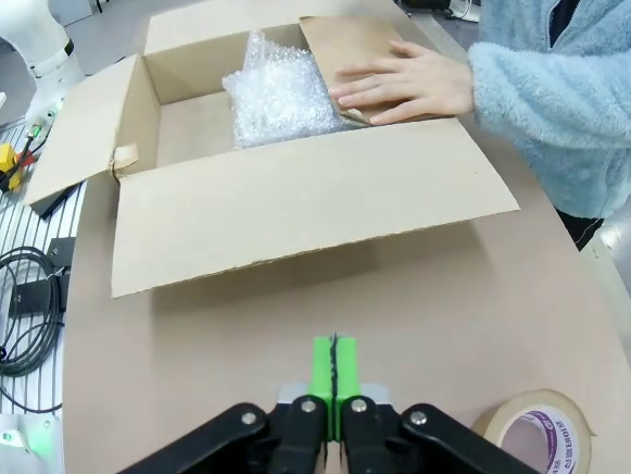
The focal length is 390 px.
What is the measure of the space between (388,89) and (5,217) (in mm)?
785

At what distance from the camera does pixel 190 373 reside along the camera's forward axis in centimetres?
32.9

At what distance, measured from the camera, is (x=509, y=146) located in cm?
48.4

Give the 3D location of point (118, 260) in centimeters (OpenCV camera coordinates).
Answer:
(-15.7, 1.7, 28.1)

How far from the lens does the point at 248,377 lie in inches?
12.89

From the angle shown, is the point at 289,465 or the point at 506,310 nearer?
the point at 289,465

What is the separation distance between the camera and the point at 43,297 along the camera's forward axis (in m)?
0.518

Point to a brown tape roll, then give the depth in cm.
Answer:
[540, 440], 28.1 cm

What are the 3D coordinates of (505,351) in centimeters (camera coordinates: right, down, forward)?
(18.5, 11.0, 33.3)

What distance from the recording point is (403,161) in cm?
32.7

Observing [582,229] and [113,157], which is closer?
[113,157]

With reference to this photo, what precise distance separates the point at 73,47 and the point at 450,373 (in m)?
0.912

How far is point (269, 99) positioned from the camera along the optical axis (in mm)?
442

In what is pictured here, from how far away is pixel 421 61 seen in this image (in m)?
0.374

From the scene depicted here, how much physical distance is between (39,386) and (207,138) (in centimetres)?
45.5

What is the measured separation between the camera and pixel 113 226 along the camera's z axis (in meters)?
0.426

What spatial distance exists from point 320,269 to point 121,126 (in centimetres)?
26.6

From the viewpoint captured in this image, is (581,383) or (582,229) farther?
(582,229)
